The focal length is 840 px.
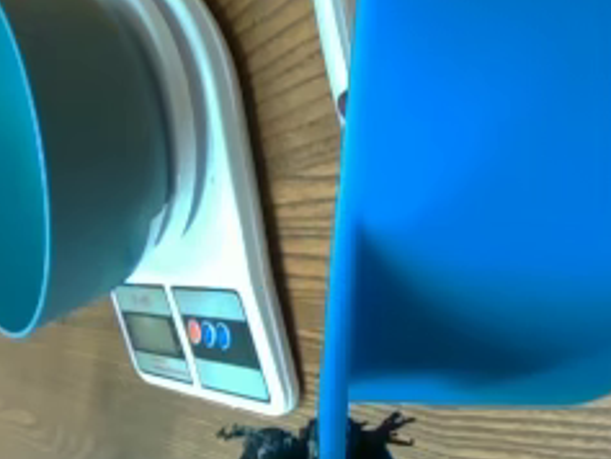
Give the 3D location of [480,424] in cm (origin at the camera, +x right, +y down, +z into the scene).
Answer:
(6.3, 6.9, 30.2)

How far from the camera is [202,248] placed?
394mm

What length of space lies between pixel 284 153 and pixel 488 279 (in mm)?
274

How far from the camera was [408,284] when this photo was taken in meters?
0.097

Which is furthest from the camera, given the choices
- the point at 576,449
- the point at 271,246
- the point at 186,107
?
the point at 271,246

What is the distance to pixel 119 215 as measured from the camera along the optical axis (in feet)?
1.122

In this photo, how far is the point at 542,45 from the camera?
9.5 centimetres

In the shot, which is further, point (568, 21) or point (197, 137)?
point (197, 137)

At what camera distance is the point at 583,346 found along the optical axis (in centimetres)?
10.2

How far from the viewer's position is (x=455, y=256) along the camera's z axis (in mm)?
96

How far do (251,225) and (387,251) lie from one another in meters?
0.279

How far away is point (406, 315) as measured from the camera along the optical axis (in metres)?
0.099

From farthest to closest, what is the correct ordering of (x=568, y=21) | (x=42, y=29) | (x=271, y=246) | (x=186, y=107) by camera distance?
1. (x=271, y=246)
2. (x=186, y=107)
3. (x=42, y=29)
4. (x=568, y=21)

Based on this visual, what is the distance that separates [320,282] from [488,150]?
0.893 ft

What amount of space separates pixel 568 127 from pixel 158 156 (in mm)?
274

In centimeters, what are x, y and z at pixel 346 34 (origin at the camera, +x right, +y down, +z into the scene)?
(1.1, -5.0, 21.2)

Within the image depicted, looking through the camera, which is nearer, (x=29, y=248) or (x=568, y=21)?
(x=568, y=21)

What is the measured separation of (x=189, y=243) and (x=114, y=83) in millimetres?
95

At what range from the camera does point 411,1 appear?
0.308 ft

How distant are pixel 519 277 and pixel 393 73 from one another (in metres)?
0.028

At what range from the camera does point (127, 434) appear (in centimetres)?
56.9

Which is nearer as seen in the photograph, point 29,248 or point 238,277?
point 238,277

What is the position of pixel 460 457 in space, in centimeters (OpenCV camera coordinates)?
(5.8, 8.4, 31.4)
